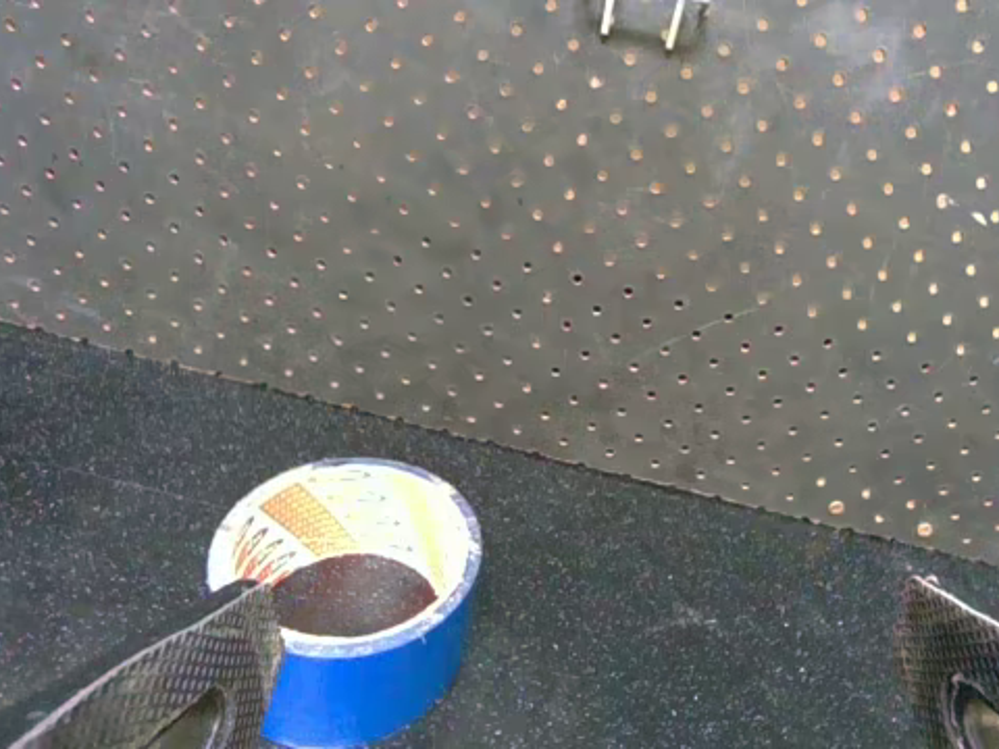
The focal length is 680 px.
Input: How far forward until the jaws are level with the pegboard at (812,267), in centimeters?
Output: 24.3cm
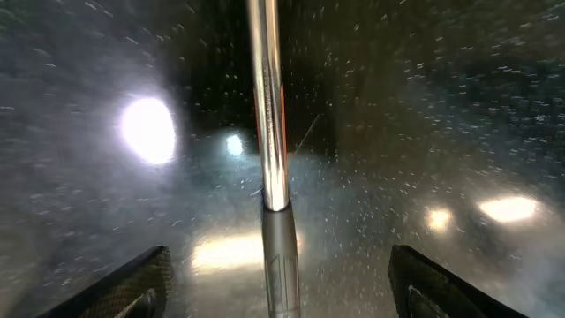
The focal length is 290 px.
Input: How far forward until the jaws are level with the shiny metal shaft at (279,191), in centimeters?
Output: 2.3cm
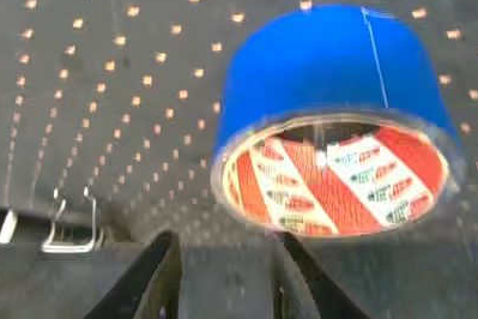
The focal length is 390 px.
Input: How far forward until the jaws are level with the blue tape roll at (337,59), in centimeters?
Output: 4.2cm
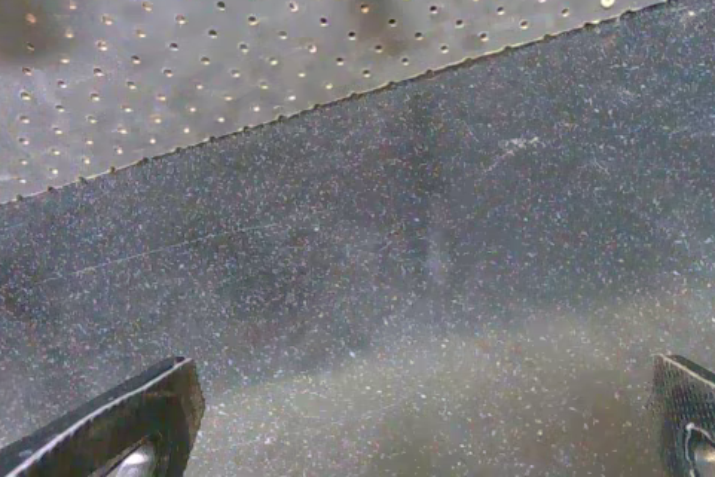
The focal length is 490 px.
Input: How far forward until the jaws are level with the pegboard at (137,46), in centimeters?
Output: 22.7cm
